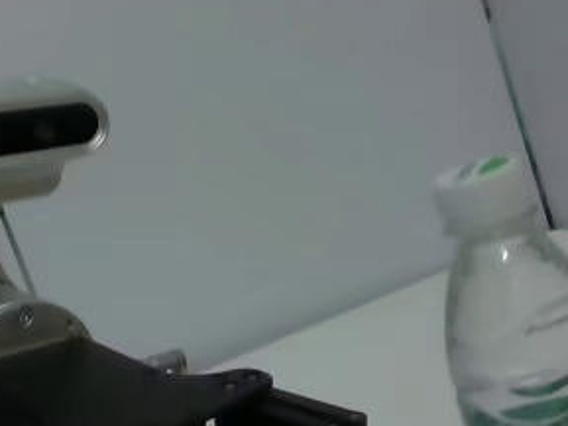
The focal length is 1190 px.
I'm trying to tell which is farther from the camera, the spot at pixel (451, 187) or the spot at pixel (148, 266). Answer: the spot at pixel (148, 266)
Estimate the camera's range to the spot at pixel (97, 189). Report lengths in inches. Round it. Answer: ~33 inches
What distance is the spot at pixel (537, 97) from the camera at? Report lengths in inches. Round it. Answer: ~36 inches
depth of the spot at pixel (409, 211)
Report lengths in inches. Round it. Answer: ~37 inches
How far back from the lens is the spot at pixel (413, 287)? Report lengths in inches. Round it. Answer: ~36 inches
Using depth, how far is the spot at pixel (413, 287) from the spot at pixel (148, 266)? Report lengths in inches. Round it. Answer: ~8 inches
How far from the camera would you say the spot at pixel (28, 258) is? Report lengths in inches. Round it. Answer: ~33 inches
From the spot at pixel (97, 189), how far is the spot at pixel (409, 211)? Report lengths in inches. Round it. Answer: ~10 inches
